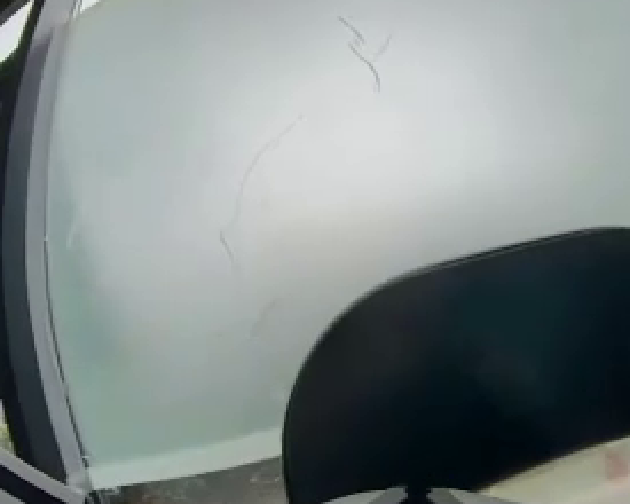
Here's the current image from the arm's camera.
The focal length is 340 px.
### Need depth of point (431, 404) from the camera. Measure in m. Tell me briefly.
It's roughly 0.218 meters from the lens.

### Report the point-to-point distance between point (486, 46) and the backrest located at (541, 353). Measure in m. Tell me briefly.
About 0.614 meters, straight-line.

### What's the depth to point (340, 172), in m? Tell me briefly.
0.589 meters, roughly.

